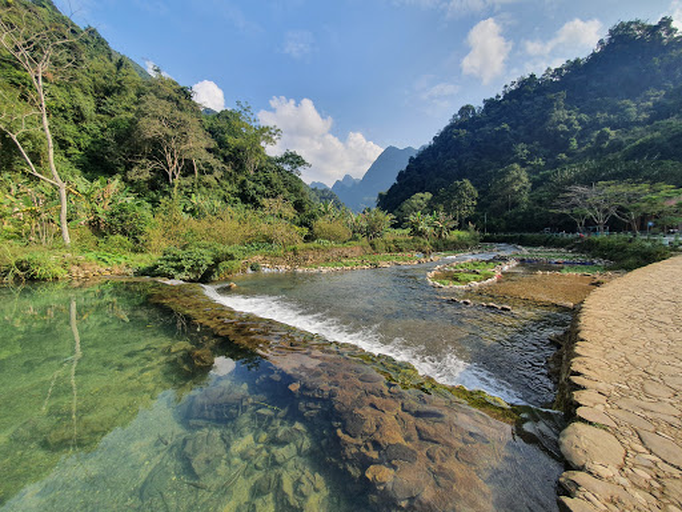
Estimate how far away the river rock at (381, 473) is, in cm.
204.7
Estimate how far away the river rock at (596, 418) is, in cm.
233.0
